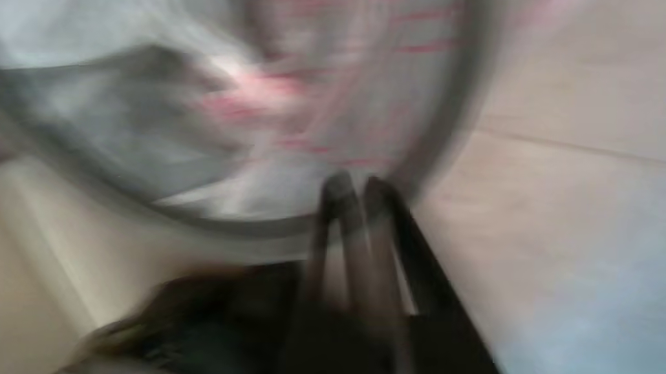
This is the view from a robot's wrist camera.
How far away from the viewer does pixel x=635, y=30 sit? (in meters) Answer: About 0.348 m
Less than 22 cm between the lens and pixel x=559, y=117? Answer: No
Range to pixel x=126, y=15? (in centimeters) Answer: About 20.3 cm
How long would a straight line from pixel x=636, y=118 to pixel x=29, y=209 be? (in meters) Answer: About 1.066 m
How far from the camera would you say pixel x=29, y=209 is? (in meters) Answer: About 0.880 m
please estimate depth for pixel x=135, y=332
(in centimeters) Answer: About 54.5 cm
